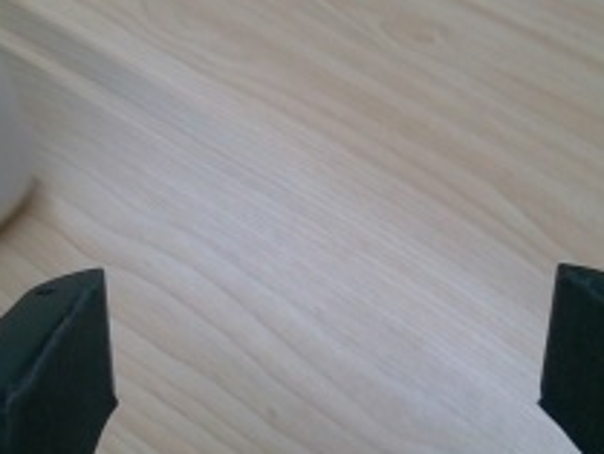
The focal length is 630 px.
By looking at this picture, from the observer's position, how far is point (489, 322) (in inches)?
9.27

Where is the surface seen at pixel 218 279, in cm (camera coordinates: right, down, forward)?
(-3.2, 2.0, 24.1)

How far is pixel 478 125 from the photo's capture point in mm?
291

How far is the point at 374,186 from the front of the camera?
269 millimetres

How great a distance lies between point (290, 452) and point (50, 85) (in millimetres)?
202

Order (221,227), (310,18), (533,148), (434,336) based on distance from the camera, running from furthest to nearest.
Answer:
(310,18), (533,148), (221,227), (434,336)

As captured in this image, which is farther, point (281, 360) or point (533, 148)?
point (533, 148)

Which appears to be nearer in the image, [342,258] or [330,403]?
[330,403]

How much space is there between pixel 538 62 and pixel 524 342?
0.153 metres

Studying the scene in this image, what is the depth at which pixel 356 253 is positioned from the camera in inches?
9.83

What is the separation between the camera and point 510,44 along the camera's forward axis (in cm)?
32.3

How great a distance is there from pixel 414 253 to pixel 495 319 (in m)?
0.040

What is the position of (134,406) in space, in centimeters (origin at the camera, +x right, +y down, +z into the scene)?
(-5.8, 6.2, 21.2)

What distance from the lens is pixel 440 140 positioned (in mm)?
285

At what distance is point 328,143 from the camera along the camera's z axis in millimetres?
281

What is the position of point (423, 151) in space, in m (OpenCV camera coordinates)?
(0.053, -0.033, 0.281)

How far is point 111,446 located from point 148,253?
0.249ft

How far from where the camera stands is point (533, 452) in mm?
209

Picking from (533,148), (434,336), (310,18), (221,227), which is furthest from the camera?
(310,18)

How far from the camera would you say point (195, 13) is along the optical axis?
32.6cm

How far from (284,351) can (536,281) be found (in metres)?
0.102

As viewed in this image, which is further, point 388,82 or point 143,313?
point 388,82

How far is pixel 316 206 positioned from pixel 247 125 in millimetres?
53
